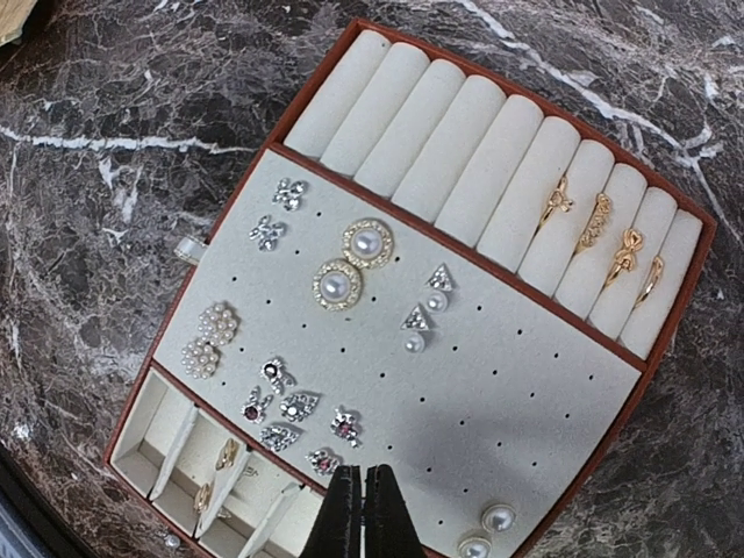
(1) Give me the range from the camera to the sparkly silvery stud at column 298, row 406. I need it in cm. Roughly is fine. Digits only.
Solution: 12
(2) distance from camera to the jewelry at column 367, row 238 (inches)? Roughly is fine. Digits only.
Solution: 5
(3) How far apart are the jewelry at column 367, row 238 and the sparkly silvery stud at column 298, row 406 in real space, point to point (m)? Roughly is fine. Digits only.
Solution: 0.06
